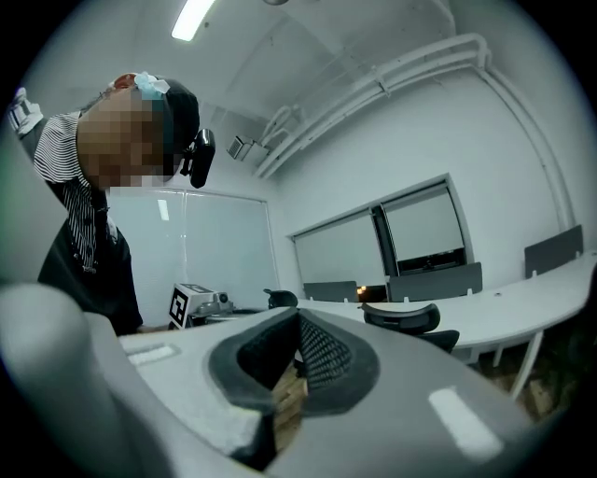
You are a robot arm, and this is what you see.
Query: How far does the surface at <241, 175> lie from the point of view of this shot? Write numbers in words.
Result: Two hundred centimetres.
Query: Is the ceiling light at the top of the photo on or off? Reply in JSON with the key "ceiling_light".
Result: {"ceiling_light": "on"}
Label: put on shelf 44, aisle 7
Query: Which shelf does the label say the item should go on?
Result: Shelf 44
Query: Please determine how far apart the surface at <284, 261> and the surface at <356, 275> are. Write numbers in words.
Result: One hundred eleven centimetres.
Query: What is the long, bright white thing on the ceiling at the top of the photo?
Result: It is a ceiling light that is switched on.
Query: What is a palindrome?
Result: A palindrome is a word or phrase that reads the same forwards and backwards, such as "level".
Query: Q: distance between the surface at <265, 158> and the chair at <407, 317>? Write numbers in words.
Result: Two hundred fifty-one centimetres.
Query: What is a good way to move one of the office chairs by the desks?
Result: Hold its backrest and push gently.
